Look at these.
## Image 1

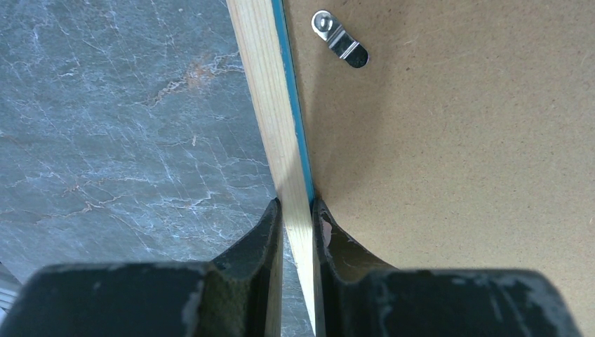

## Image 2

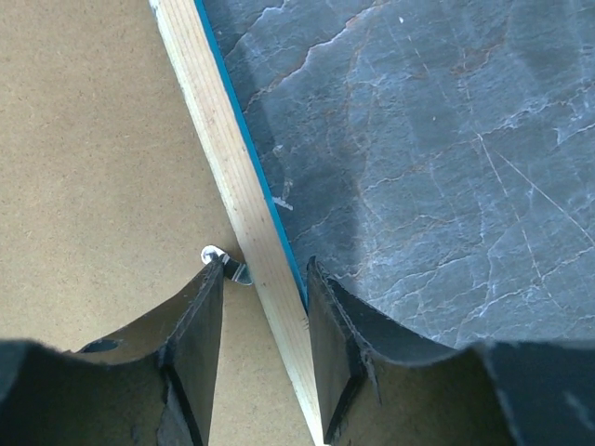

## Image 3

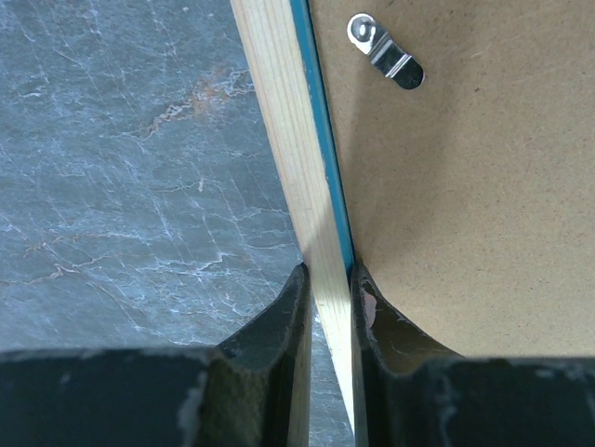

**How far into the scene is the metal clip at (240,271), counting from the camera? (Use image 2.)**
roughly 15.3 cm

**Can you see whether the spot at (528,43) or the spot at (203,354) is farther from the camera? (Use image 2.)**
the spot at (528,43)

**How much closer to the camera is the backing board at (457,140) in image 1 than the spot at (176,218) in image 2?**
2.9 cm

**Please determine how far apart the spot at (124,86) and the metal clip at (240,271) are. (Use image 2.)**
roughly 8.2 cm

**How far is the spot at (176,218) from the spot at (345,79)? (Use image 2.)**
roughly 8.2 cm

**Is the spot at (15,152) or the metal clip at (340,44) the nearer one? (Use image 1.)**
the metal clip at (340,44)

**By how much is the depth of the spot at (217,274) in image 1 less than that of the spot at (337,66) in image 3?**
7.4 cm

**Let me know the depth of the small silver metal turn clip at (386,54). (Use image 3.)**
roughly 10.7 cm

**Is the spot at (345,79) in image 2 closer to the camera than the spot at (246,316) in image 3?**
yes

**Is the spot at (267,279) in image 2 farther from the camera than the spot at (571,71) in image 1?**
yes

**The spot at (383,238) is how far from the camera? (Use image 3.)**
roughly 14.6 cm

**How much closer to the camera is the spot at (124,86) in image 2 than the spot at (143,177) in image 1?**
3.9 cm

